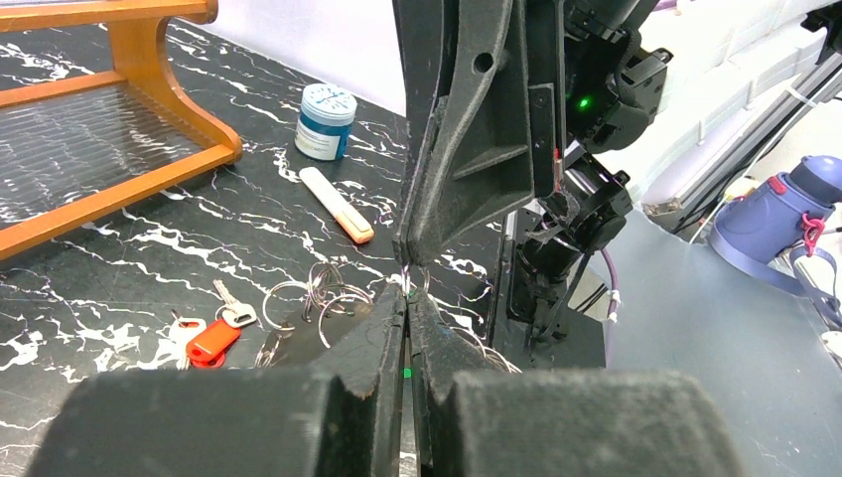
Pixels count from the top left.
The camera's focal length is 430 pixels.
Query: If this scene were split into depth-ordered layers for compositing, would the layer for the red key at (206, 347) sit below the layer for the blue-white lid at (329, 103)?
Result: no
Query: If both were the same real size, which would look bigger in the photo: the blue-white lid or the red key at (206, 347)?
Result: the red key
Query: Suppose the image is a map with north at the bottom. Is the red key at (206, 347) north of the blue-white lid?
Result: yes
